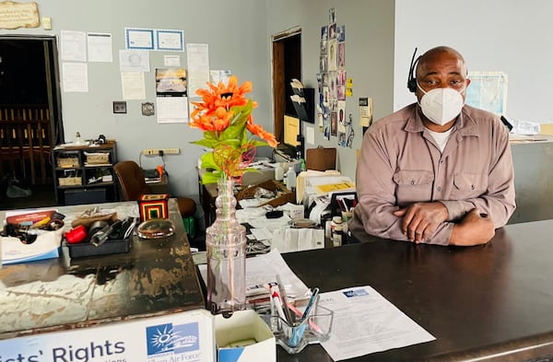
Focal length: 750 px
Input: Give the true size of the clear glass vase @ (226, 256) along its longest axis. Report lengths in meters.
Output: 0.276
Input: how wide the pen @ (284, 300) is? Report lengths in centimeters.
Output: 1.2
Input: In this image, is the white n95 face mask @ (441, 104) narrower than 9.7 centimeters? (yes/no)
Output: No
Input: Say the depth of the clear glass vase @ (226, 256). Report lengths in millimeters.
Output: 1517
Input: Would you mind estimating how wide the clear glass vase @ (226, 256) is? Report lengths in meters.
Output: 0.075
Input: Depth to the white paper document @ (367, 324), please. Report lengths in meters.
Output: 1.532
